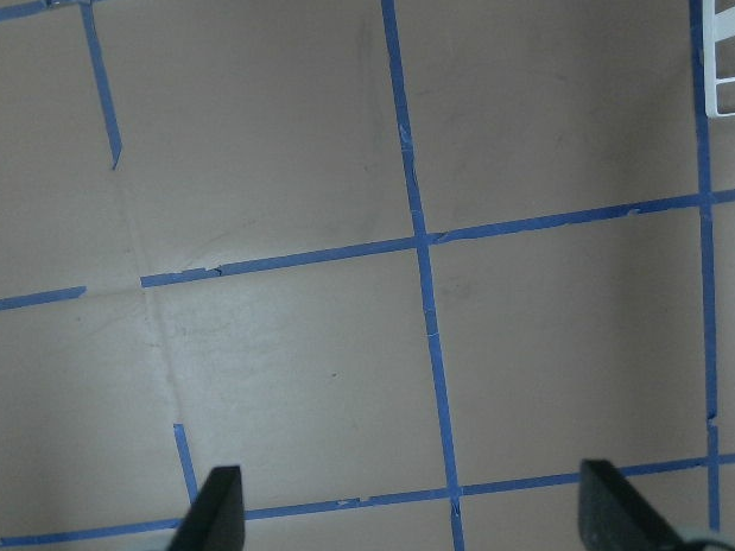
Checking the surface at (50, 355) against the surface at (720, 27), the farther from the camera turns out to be the surface at (50, 355).
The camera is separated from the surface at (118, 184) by 47.5 cm.
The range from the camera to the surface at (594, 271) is 47.5 cm.
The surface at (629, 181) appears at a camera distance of 45.9 cm.
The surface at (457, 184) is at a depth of 46.5 cm.
